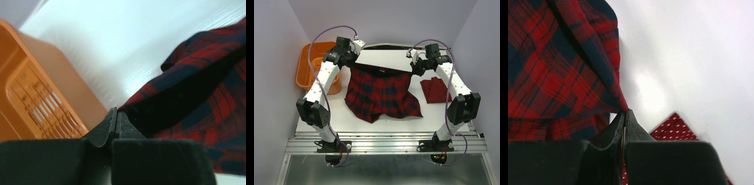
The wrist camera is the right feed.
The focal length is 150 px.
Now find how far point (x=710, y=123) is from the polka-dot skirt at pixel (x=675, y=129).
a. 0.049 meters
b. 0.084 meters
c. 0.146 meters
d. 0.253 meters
b
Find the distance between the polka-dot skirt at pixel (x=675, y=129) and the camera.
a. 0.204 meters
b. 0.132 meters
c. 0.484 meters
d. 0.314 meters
d
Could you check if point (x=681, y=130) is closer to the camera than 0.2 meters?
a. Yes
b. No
b
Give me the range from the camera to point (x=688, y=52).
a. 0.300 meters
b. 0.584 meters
a
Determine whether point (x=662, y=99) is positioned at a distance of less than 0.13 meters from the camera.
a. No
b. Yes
a
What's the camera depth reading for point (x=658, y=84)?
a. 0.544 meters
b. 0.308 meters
b
